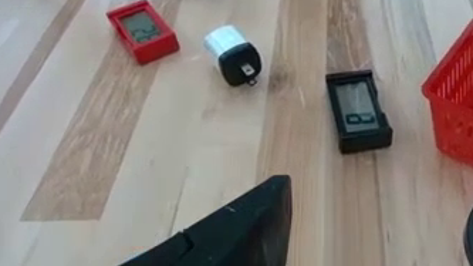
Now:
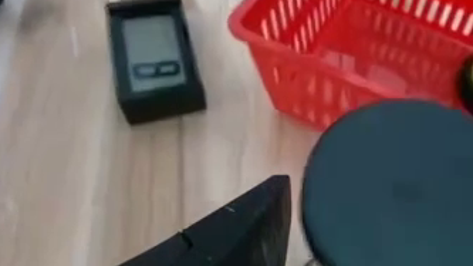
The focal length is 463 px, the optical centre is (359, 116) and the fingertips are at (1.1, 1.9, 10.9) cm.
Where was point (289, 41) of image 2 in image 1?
[452, 102]
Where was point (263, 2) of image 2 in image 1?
[440, 74]
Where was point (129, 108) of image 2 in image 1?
[343, 143]
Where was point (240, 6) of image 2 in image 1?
[430, 76]
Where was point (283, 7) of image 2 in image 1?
[449, 79]
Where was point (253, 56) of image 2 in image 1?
[431, 110]
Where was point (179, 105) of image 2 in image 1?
[374, 143]
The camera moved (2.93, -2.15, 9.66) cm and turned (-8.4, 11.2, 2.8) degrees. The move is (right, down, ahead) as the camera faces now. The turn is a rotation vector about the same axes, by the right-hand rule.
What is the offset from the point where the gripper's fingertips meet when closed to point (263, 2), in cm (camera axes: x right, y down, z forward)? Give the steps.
Match in image 1: (440, 74)
Lens distortion: small
Without the rotation = (440, 74) rotated by (8.4, -11.2, -2.8) degrees = (346, 3)
Parallax in x = 346 - 263 = 83 px
Pixels from centre = 346 - 359 = -13 px
Depth = (focal length * move right - pixels from centre * move ahead) / parallax = (463 * 2.93 - (-13) * 9.66) / 83 = (1356.59 - (-125.58)) / 83 = 1482.17 / 83 = 17.9 cm
Right of the camera = (x - centre x) * depth / focal length = (263 - 359) * 17.9 / 463 = -3.7 cm
Down from the camera = (y - centre y) * depth / focal length = (2 - 116) * 17.9 / 463 = -4.4 cm
Offset = (right, down, depth) - fingertips = (-3.7, -4.4, 17.9) - (1.1, 1.9, 10.9) = (-4.8, -6.3, 7.0) cm
Would closing now pinch that exact spot? no
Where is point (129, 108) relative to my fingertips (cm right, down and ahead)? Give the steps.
Match in image 1: (343, 143)
Lens distortion: small
Without the rotation = (343, 143) rotated by (8.4, -11.2, -2.8) degrees = (250, 78)
Parallax in x = 250 - 129 = 121 px
Pixels from centre = 250 - 359 = -109 px
Depth = (focal length * move right - pixels from centre * move ahead) / parallax = (463 * 2.93 - (-109) * 9.66) / 121 = (1356.59 - (-1052.94)) / 121 = 2409.53 / 121 = 19.9 cm
Right of the camera = (x - centre x) * depth / focal length = (129 - 359) * 19.9 / 463 = -9.9 cm
Down from the camera = (y - centre y) * depth / focal length = (108 - 116) * 19.9 / 463 = -0.3 cm
Offset = (right, down, depth) - fingertips = (-9.9, -0.3, 19.9) - (1.1, 1.9, 10.9) = (-11.0, -2.2, 9.0) cm
Would closing now pinch that exact spot? no
